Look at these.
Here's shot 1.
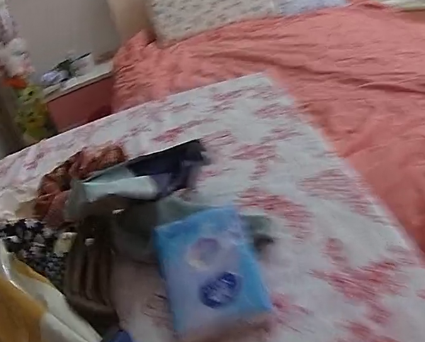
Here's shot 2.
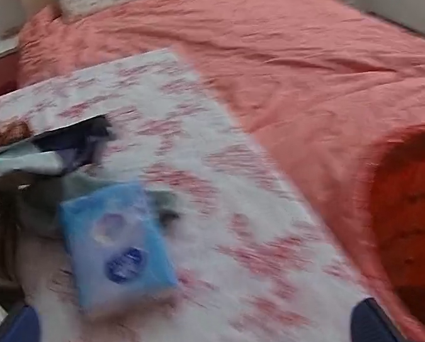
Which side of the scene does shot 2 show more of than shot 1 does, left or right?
right

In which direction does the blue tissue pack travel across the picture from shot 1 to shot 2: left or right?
left

